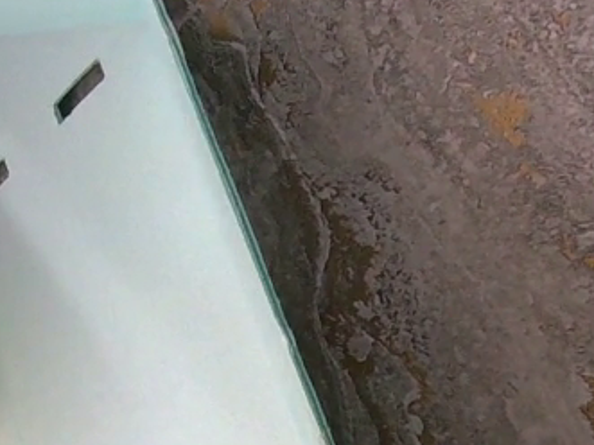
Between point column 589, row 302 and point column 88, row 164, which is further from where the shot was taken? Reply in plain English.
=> Between point column 88, row 164 and point column 589, row 302, the more distant from the lens is point column 88, row 164.
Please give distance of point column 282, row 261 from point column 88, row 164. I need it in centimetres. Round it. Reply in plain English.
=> The estimated distance from point column 88, row 164 to point column 282, row 261 is 5 cm.
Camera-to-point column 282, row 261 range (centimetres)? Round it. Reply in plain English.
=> The camera sees point column 282, row 261 at a depth of 14 cm.
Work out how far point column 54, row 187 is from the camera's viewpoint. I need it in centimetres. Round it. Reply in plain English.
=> Seen from the camera, point column 54, row 187 lies at a depth of 17 cm.
